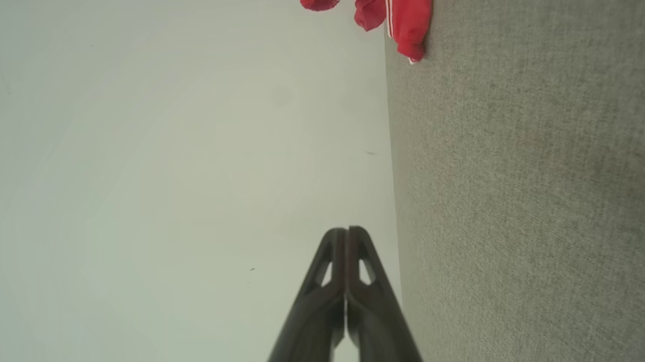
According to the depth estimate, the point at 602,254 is 0.093 metres from the camera.
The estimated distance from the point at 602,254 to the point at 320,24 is 0.464 metres.
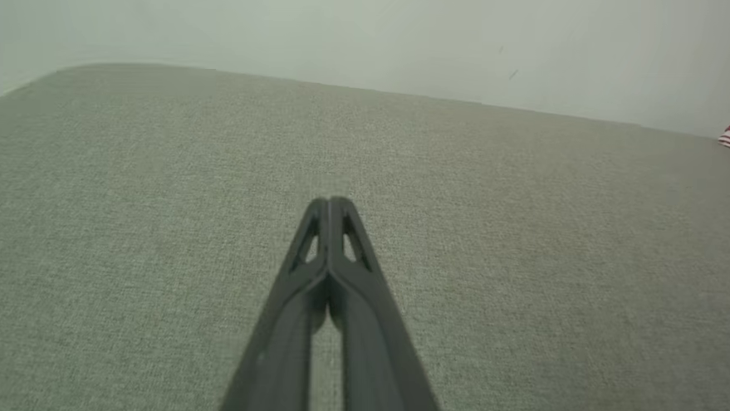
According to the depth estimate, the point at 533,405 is 0.188 metres from the camera.
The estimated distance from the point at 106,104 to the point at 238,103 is 0.113 metres.
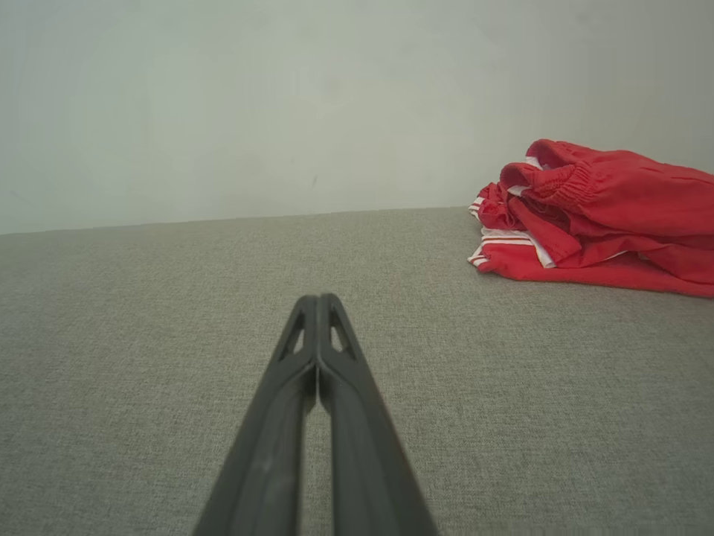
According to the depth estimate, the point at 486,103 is 0.523 metres from the camera.
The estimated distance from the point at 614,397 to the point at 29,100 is 0.797 metres.
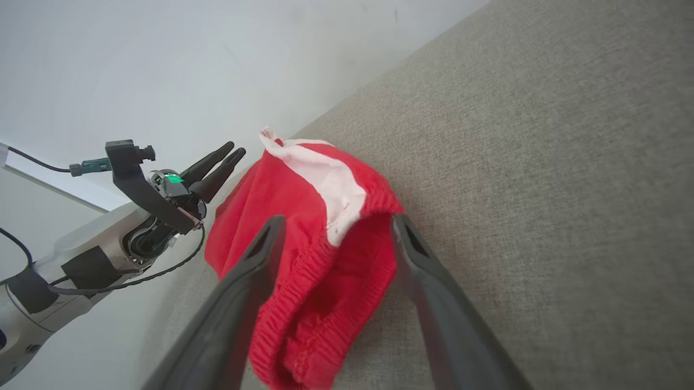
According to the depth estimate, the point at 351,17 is 0.378 metres from the camera.
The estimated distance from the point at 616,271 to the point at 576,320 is 0.021 metres.
